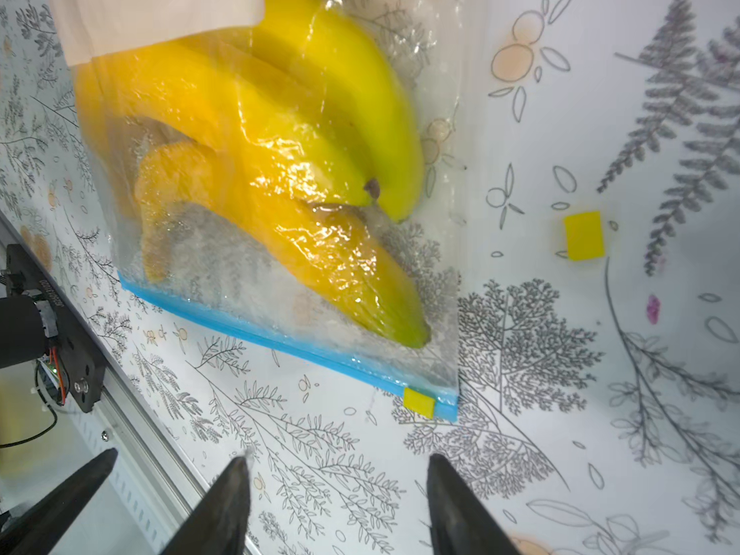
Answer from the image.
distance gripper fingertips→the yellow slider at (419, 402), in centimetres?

5.9

